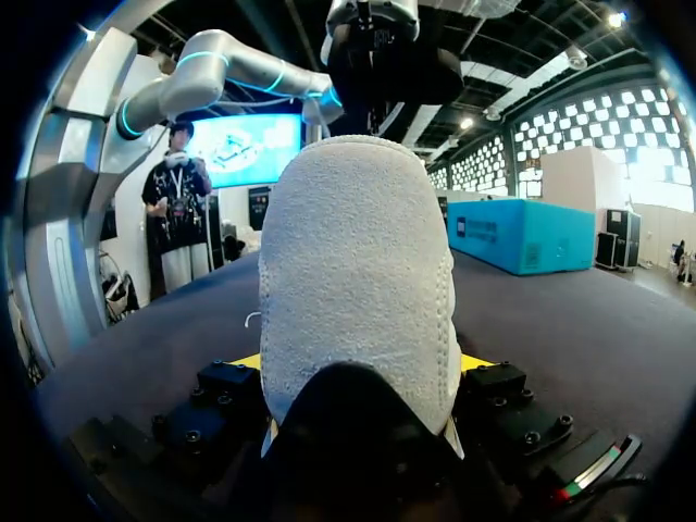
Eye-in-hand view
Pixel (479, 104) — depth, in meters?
Close to 4.660 m.
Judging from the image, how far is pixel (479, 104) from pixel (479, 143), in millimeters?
Around 1417 mm.
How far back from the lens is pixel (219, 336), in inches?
Estimated at 7.4 in.
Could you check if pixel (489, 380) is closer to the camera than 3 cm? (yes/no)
no
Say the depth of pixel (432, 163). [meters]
The camera is 6.588 m from pixel (432, 163).
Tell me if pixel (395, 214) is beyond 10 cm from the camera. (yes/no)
no
